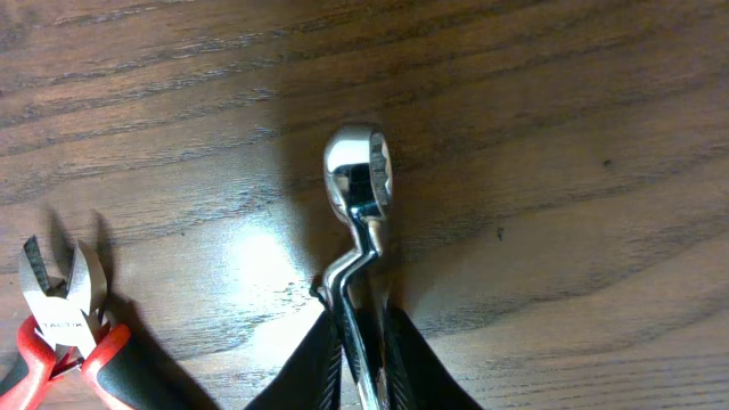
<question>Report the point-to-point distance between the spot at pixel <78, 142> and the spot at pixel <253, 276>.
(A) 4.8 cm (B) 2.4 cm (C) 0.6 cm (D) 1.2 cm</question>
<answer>A</answer>
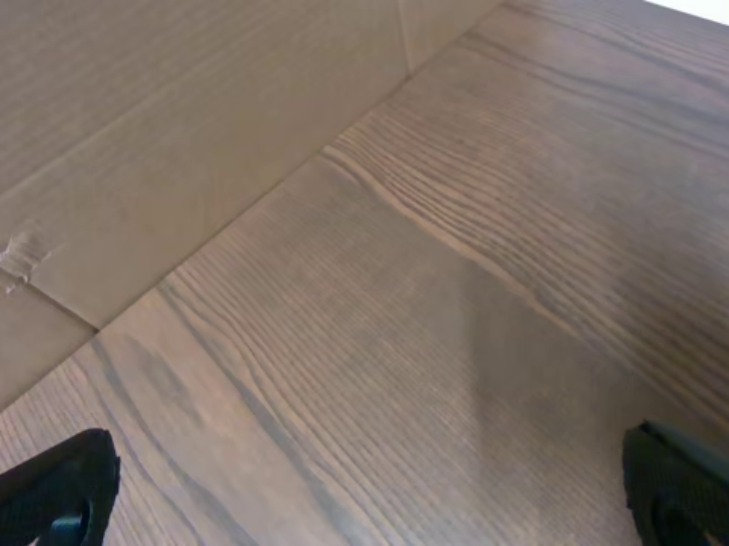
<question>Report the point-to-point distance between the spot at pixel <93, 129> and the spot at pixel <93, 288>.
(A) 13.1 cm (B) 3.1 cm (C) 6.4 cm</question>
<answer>A</answer>
